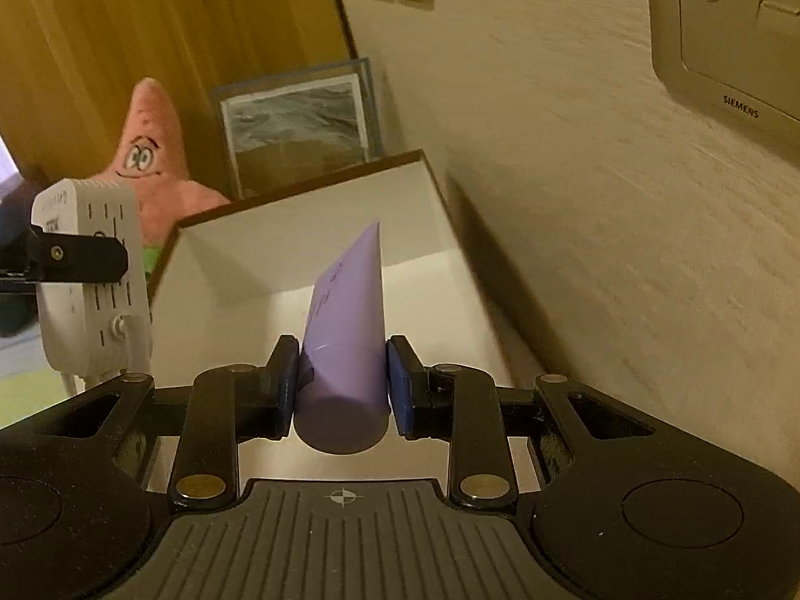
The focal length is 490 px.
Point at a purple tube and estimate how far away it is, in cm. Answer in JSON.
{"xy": [341, 415], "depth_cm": 10.7}
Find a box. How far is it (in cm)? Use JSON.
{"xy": [237, 272], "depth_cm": 48.9}
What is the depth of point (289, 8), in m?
0.577
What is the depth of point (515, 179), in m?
0.305
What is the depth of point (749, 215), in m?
0.116
